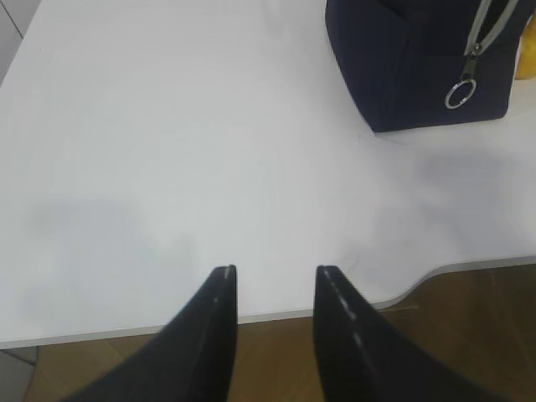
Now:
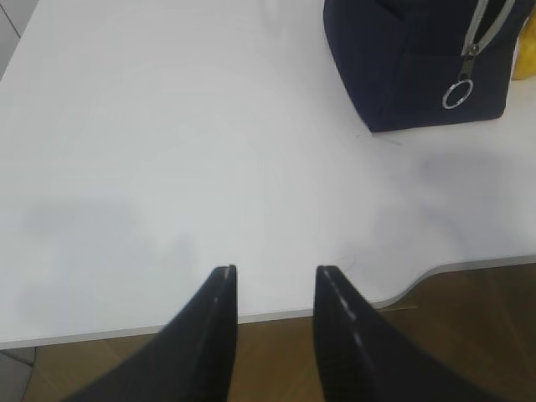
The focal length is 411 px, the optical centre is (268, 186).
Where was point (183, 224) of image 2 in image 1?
[184, 224]
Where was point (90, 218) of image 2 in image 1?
[91, 217]
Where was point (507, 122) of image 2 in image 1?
[509, 123]
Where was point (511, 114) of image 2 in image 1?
[513, 114]
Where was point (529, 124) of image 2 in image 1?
[532, 124]
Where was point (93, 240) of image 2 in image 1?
[94, 240]
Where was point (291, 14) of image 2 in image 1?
[292, 14]
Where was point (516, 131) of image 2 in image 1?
[519, 132]
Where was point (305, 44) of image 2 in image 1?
[307, 44]
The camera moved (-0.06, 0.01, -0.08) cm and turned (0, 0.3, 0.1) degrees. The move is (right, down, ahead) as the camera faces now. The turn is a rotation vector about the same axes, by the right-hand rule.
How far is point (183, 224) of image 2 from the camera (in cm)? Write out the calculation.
Same point in image 1: (184, 224)
Lens distortion: small
Corrected for the turn = (184, 224) rotated by (0, -0.3, -0.1) degrees = (182, 224)
Shift in x = 182 - 183 = -1 px, too small to triangulate
Depth: about 31.4 cm
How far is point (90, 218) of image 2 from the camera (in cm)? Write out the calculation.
Same point in image 1: (91, 217)
Lens distortion: small
Corrected for the turn = (91, 217) rotated by (0, -0.3, -0.1) degrees = (88, 217)
Shift in x = 88 - 90 = -2 px, too small to triangulate
Depth: about 32.3 cm
